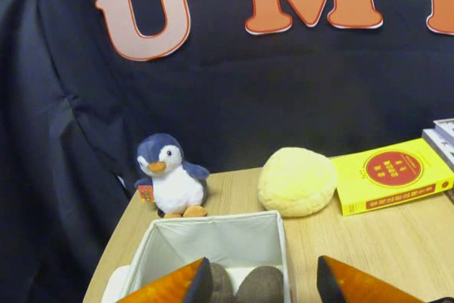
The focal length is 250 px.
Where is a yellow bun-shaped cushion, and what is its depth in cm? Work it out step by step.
Position in the image: (297, 180)
Edges: (258, 181), (337, 181)
Span in the image = 337 - 258 = 79 px
True span ≈ 15.6 cm
Distance = focal length * true span / span in the image = 250 * 15.6 / 79 = 49.4 cm
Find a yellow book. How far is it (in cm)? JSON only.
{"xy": [399, 173], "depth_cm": 49.7}
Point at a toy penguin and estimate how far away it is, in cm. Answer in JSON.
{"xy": [176, 178], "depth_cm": 52.8}
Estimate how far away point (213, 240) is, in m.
0.361
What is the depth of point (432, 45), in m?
0.543
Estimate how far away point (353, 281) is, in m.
0.104
